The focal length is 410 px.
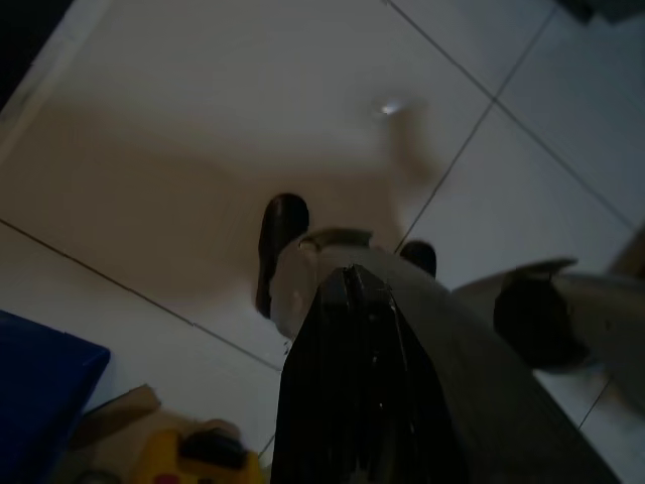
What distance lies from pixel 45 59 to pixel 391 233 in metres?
0.556

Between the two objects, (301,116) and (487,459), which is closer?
(487,459)

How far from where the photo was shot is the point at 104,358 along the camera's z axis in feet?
2.011

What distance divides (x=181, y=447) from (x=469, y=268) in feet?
1.827

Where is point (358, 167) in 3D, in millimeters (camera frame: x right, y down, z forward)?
(53, -119, 663)

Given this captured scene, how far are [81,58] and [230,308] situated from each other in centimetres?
40.9

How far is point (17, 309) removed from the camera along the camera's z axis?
1.888ft

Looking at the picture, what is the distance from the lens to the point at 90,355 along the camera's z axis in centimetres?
60.7

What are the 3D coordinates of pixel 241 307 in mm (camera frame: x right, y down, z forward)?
(-133, 104, 651)

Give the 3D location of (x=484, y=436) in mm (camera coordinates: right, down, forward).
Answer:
(30, 37, 78)

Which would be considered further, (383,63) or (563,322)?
(383,63)

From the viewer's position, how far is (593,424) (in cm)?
85.3

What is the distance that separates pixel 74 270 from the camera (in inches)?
23.21

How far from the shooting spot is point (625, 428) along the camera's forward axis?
34.42 inches

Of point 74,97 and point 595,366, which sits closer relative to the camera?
point 595,366

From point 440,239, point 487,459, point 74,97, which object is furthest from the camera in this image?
point 440,239

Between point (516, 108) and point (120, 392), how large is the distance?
2.611 feet

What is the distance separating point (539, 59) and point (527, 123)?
10.9cm

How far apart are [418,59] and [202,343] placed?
1.859ft

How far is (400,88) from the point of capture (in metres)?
0.656

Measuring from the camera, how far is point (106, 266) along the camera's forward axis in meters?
0.600

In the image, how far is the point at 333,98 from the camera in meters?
0.636

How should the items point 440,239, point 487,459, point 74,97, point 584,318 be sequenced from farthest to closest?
point 440,239 → point 74,97 → point 584,318 → point 487,459
